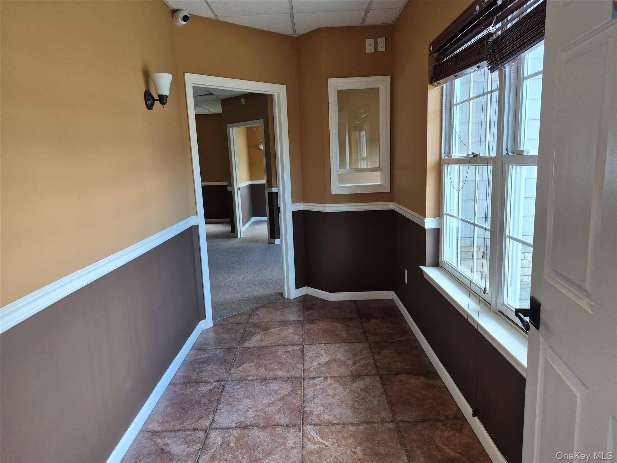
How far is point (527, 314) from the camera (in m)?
1.171
